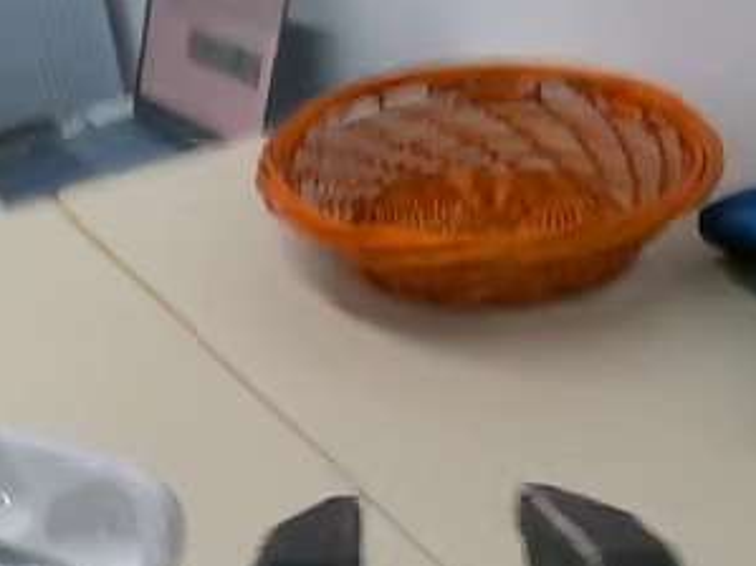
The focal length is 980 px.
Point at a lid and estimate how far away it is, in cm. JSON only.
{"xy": [74, 509], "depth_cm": 19.2}
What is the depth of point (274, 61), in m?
1.013
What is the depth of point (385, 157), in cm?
72.8
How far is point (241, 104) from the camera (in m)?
1.062
